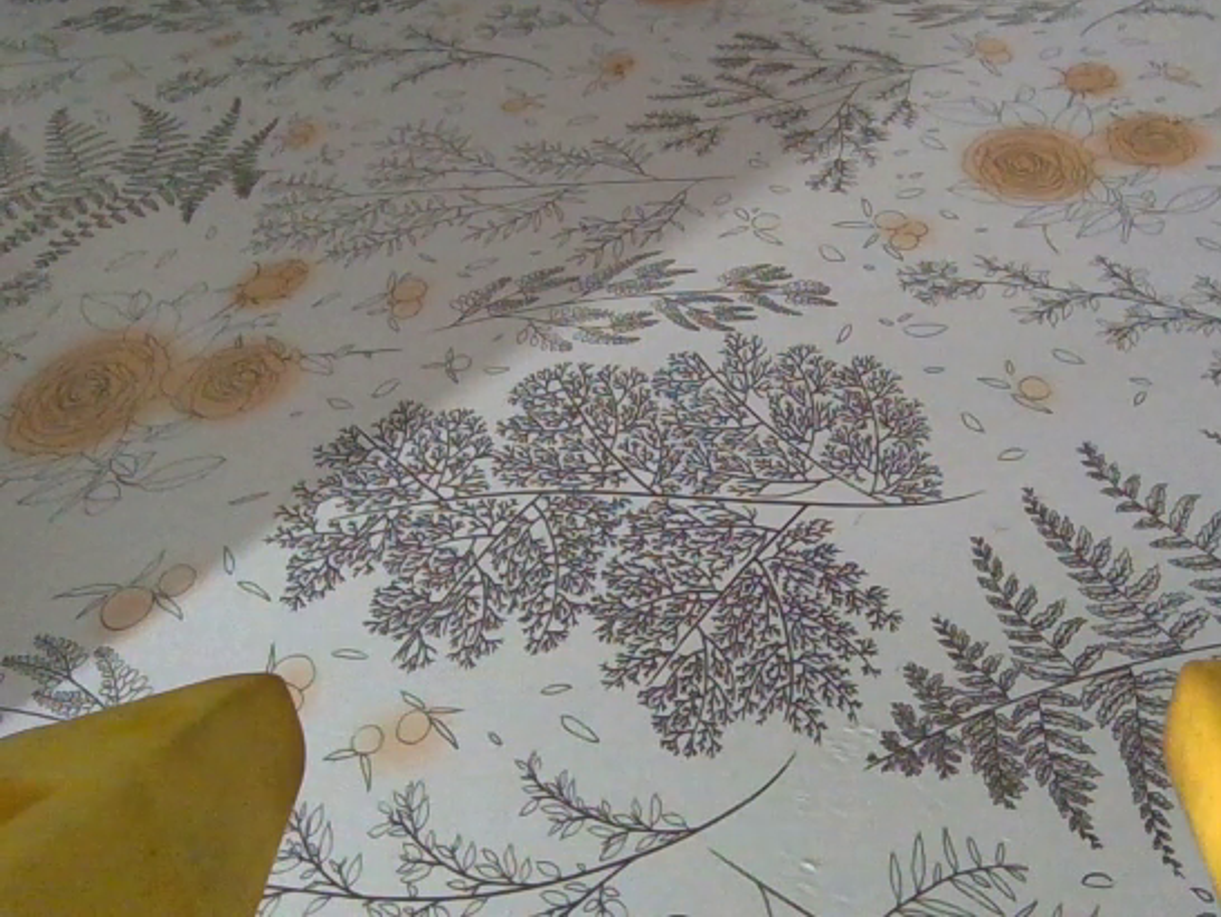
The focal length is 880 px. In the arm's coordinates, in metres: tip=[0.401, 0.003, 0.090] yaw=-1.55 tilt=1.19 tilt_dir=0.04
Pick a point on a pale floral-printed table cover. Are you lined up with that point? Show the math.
Pale floral-printed table cover: pixel (727, 401)
Where the gripper would land, going straight down: (763, 888)
Offset right in the picture ≈ -0.003 m
Offset up in the picture ≈ 0.108 m
Picture right, in the arm's axes = (cos(yaw), sin(yaw)) = (cos(-1.55), sin(-1.55)) = (0.021, -1.000)
Picture up, in the arm's axes = (-sin(yaw), cos(yaw)) = (1.000, 0.021)
Move = offset right * picture right + offset up * picture up = -0.003 * (0.021, -1.000) + 0.108 * (1.000, 0.021) = (0.108, 0.005) m
Goal = tip + move = (0.401, 0.003) + (0.108, 0.005) = (0.509, 0.008) m
Length of the move = sqrt(0.108^2 + 0.005^2) = 0.108 m
Lined up (within 0.02 m)? 0.108 >= 0.02, so no
